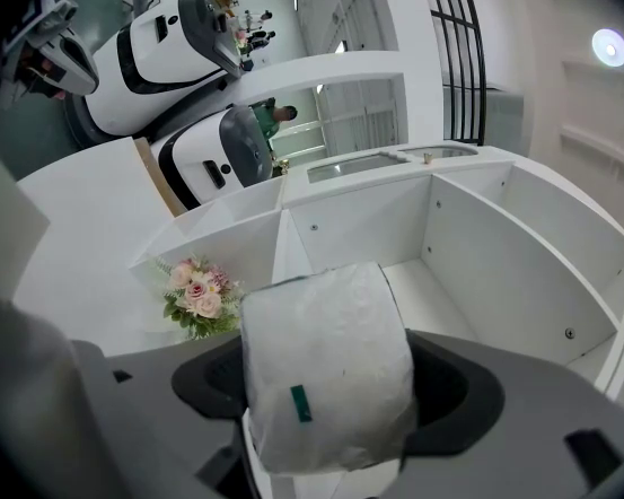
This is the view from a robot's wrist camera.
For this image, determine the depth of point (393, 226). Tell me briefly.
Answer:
35.7 cm or so.
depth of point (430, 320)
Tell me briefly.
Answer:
Close to 29.8 cm.
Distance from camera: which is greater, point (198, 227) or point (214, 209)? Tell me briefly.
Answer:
Point (214, 209), by depth.
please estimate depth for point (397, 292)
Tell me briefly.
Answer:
Roughly 37.5 cm from the viewpoint.
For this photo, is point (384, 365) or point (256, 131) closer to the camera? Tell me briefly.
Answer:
Point (384, 365), by the look of it.
